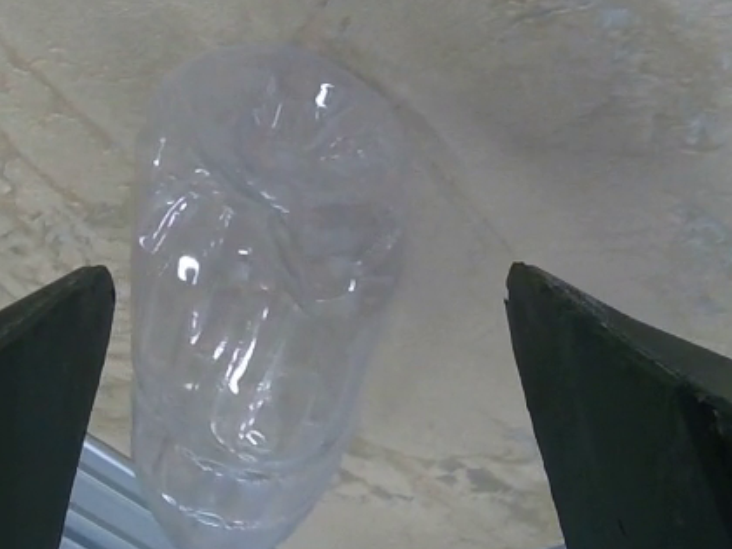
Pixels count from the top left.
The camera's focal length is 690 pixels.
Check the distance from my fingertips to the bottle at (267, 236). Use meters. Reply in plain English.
Distance from the fingertips to the bottle: 0.051 m.
